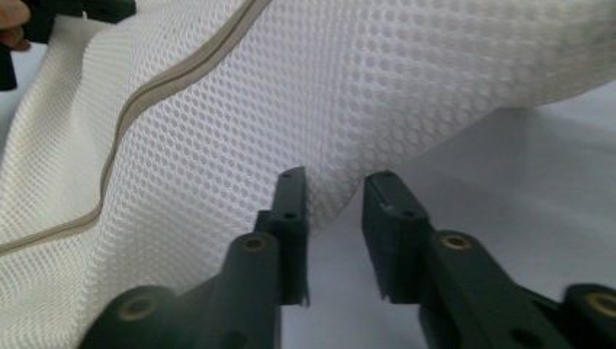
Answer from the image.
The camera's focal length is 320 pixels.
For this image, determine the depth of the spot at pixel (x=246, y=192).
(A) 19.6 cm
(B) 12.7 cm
(B) 12.7 cm
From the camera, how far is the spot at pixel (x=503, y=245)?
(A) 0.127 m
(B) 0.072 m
(A) 0.127 m
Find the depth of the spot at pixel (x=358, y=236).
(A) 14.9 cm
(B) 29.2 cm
(A) 14.9 cm
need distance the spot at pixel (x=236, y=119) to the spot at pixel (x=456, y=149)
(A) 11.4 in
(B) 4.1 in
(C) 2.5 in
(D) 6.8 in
(B) 4.1 in
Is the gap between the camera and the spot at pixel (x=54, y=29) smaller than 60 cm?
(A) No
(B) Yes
(B) Yes
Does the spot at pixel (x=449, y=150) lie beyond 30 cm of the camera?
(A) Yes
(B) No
(B) No
